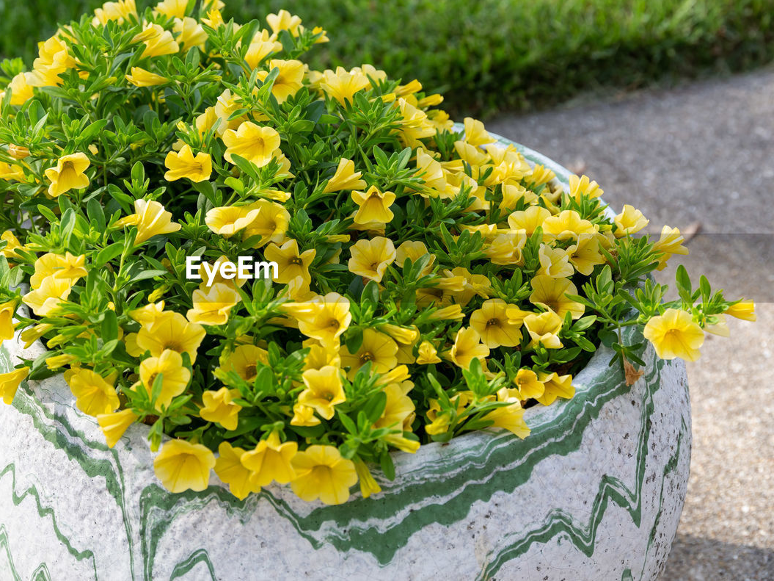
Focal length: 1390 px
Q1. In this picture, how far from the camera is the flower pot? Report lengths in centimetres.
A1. In this image, the depth of the flower pot is roughly 72.6 cm.

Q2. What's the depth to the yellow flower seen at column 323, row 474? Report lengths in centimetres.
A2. The yellow flower seen at column 323, row 474 sits 71.2 cm from the camera.

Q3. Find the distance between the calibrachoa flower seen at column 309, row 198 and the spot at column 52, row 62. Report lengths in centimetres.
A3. Between the calibrachoa flower seen at column 309, row 198 and the spot at column 52, row 62, the distance is 20.4 cm.

